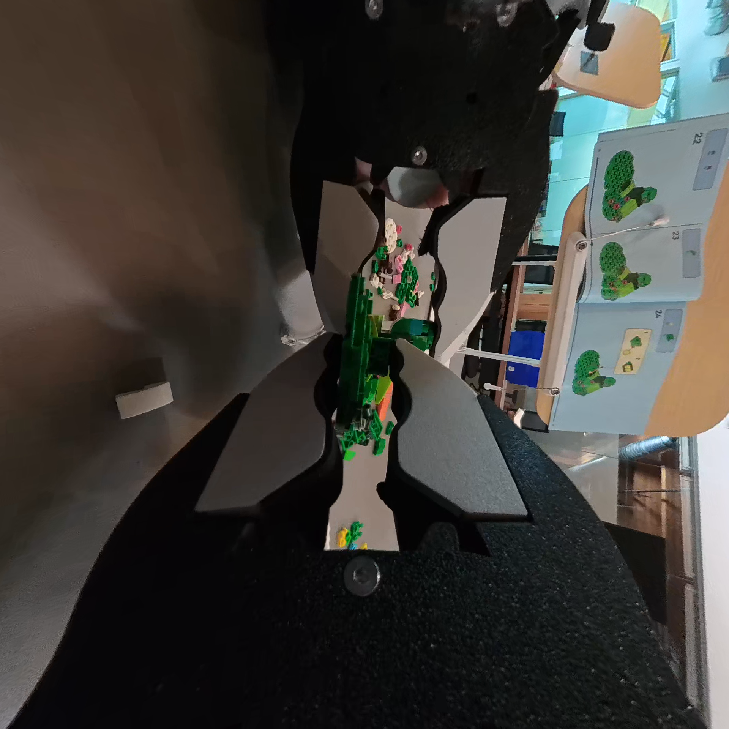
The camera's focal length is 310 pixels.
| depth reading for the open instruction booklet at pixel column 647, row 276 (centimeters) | 35.7 |
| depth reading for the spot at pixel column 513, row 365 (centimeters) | 185.0 |
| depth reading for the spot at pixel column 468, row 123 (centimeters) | 10.7 |
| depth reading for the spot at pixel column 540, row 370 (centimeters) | 43.5 |
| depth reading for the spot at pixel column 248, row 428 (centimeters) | 8.1 |
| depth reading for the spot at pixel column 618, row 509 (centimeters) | 314.9 |
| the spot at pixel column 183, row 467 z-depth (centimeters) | 7.0 |
